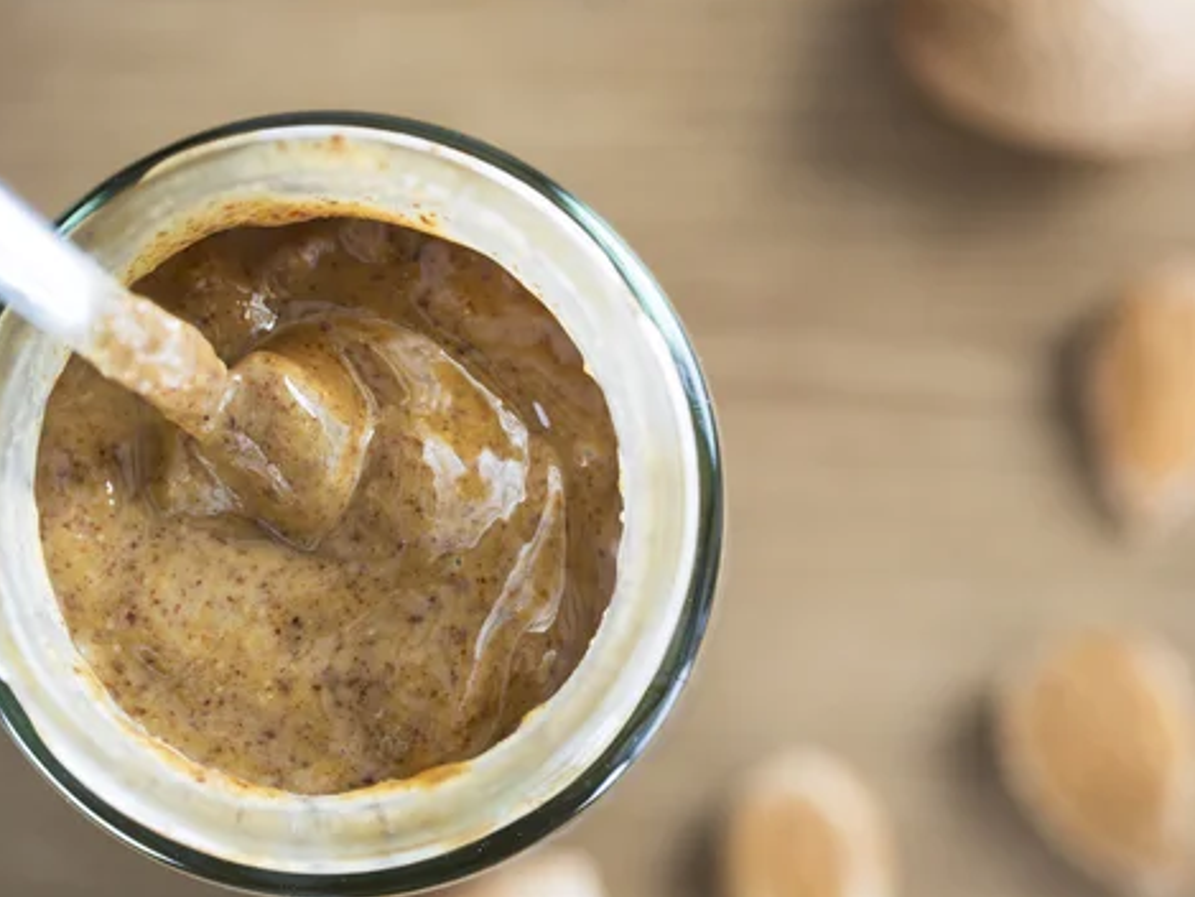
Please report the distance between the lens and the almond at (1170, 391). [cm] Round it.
The range from the camera to the almond at (1170, 391) is 24 centimeters.
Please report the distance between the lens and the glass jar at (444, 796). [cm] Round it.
The range from the camera to the glass jar at (444, 796) is 19 centimeters.
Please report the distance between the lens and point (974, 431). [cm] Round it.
The range from the camera to point (974, 431) is 24 centimeters.
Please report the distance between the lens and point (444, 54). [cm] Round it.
The range from the camera to point (444, 54) is 24 centimeters.
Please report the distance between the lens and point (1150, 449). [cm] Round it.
The range from the camera to point (1150, 449) is 24 centimeters.
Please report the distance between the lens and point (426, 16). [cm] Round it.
The range from the camera to point (426, 16) is 24 centimeters.
